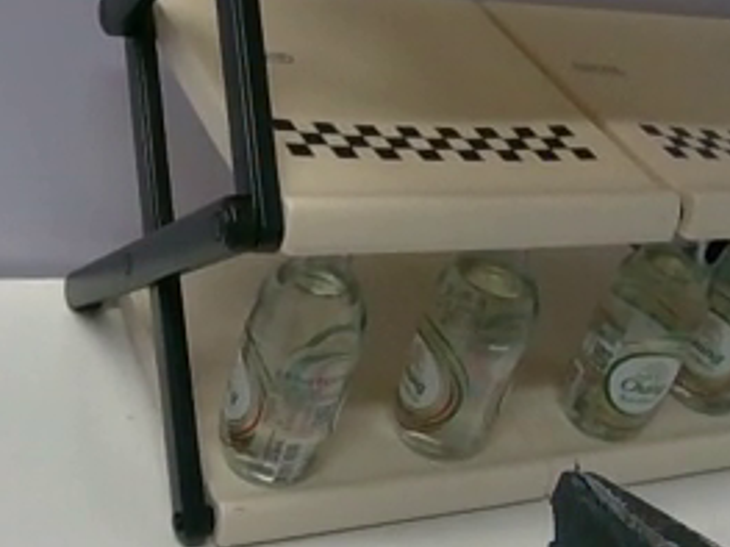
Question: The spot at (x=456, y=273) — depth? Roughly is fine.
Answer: roughly 636 mm

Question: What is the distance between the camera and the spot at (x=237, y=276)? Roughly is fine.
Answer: roughly 674 mm

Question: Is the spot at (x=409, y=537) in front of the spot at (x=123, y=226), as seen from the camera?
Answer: yep

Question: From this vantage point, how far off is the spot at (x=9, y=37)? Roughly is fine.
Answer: roughly 663 mm

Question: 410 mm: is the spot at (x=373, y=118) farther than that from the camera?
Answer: yep

